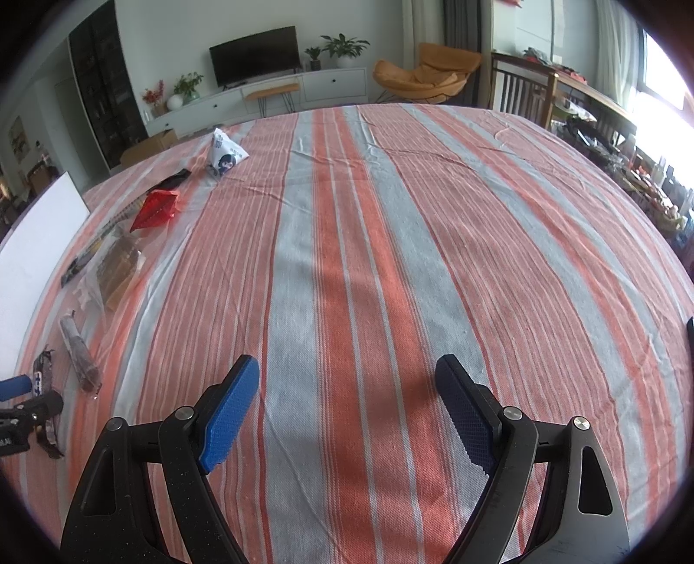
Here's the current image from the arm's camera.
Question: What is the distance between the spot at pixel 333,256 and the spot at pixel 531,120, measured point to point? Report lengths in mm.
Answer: 2033 mm

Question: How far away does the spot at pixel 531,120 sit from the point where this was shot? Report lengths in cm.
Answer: 124.3 cm

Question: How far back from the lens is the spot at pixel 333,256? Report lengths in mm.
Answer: 174 mm

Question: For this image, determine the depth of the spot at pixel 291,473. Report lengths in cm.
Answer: 9.5 cm

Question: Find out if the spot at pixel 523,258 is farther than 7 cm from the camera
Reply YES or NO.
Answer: YES

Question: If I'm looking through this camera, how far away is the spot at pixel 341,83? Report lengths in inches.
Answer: 80.2 in

